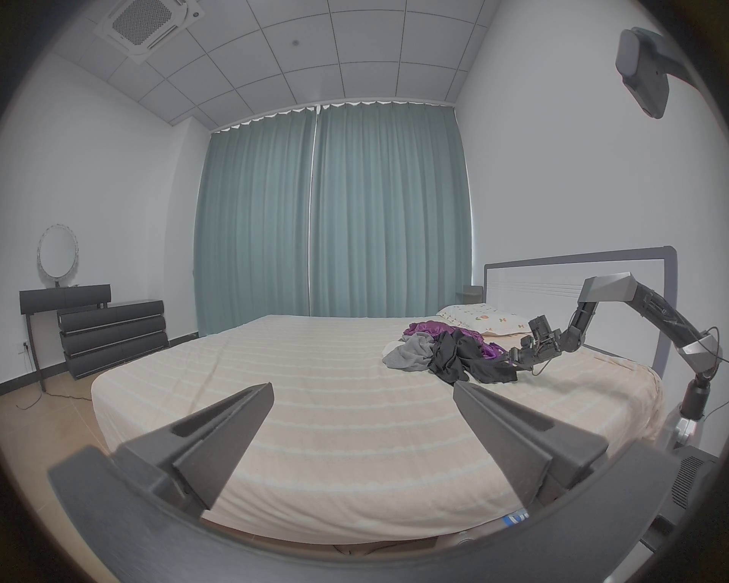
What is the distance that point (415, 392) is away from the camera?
52.2 centimetres

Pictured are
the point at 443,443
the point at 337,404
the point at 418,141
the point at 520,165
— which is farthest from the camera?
the point at 418,141

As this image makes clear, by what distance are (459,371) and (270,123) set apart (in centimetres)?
311.6

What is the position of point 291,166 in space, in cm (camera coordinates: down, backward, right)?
(-139.8, -189.3, -81.2)

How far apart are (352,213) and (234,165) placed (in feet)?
5.554

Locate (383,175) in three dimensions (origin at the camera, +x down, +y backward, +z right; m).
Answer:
(-1.216, -1.866, 0.207)

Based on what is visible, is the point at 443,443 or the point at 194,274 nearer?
the point at 443,443

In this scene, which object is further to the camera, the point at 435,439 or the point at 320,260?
the point at 320,260

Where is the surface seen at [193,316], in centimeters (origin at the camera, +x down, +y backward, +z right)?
(32.1, -204.9, -220.3)

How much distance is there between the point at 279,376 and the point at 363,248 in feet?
5.023

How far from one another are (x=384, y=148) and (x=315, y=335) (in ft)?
6.635

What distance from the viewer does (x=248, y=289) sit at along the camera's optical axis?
2.017m

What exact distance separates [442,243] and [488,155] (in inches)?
37.71

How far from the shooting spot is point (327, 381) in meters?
0.590

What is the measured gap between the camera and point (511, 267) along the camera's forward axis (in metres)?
1.217

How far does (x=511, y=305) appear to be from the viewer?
3.967 feet

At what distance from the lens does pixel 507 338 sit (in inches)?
36.08

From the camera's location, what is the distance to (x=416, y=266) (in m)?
1.925

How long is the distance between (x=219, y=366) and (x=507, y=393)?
3.195 feet

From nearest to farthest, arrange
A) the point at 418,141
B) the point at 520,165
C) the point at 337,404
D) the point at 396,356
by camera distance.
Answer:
1. the point at 337,404
2. the point at 396,356
3. the point at 520,165
4. the point at 418,141

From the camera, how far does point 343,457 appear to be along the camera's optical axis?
300 millimetres

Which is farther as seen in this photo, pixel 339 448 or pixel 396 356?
pixel 396 356

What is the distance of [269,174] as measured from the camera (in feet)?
6.274
